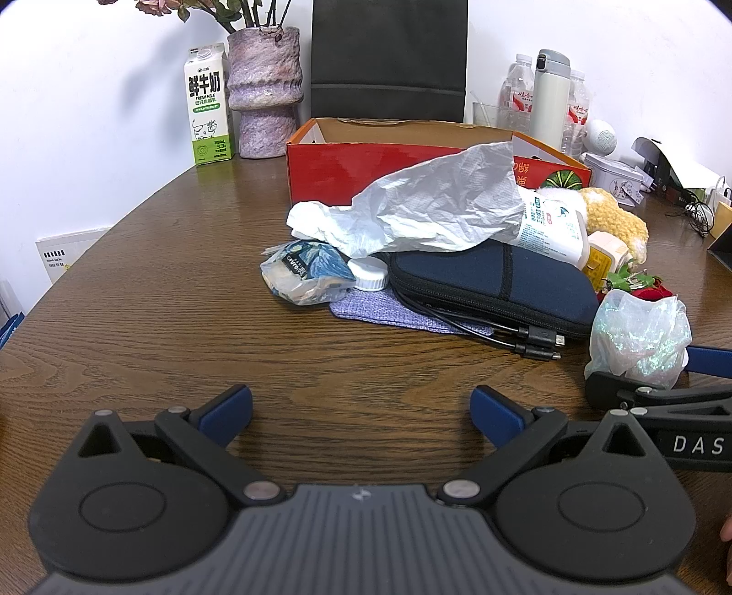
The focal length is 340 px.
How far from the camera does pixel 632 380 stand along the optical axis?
0.394 feet

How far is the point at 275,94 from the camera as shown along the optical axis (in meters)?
0.457

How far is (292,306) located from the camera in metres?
0.212

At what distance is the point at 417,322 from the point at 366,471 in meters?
0.092

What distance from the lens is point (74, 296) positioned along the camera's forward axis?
0.731ft

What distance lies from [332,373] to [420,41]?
52.0 cm

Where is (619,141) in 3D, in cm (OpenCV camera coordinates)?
(59.1, -38.4, 55.8)

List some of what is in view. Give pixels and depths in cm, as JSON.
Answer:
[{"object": "milk carton", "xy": [208, 105], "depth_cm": 47.7}, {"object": "black paper bag", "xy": [389, 60], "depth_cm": 43.4}, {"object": "purple vase", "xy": [266, 92], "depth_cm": 45.0}, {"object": "open red cardboard box", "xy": [348, 170], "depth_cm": 29.7}, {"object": "brown wooden table", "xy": [183, 321], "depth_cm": 20.1}, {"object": "navy pouch", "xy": [494, 279], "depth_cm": 18.3}]

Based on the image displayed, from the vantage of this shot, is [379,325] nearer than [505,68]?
Yes

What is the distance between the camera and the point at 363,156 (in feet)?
0.947

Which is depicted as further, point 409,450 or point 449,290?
point 449,290

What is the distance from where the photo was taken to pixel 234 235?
294 mm

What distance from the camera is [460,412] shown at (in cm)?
15.1

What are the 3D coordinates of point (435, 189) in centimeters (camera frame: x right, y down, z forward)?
(3.6, -6.1, 16.6)

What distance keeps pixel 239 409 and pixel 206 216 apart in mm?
278

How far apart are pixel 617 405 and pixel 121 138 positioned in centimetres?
92.9

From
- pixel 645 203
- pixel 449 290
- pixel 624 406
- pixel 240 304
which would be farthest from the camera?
pixel 645 203

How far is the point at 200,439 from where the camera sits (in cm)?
7.6
